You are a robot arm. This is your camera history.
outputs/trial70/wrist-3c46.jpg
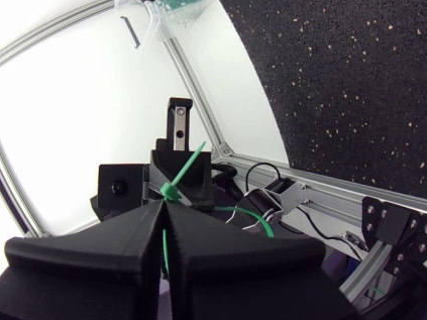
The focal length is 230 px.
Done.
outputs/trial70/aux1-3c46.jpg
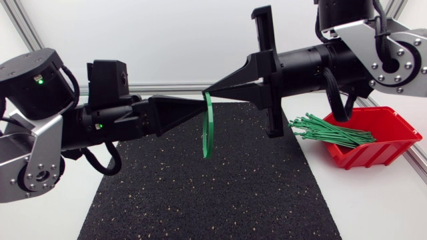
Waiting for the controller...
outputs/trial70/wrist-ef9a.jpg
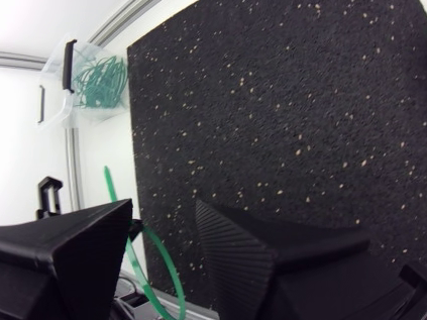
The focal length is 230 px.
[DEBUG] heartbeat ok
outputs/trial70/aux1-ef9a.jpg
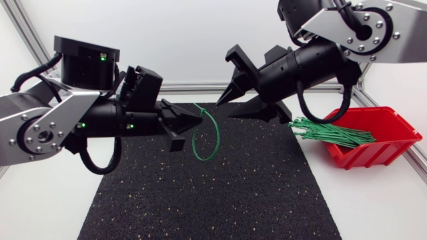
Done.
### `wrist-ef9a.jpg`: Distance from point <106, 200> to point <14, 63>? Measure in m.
0.565 m

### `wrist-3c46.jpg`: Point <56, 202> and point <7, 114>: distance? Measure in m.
0.369 m

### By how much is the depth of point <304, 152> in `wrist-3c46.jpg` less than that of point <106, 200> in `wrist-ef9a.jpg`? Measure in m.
0.126 m

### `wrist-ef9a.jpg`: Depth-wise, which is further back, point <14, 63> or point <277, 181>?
point <14, 63>

